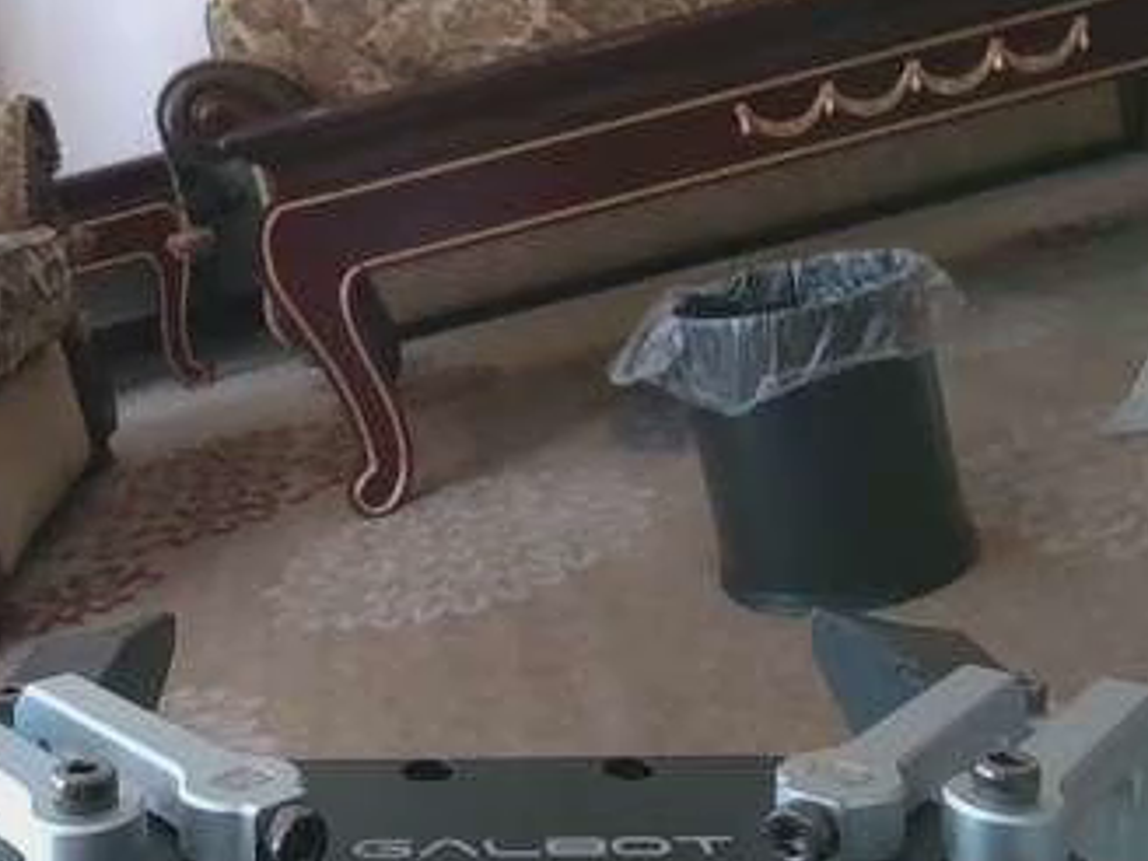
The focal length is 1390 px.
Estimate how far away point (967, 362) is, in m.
1.749
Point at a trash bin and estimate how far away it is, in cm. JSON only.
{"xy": [806, 376], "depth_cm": 110.9}
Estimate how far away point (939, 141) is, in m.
2.794
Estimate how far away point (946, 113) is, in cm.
171.9
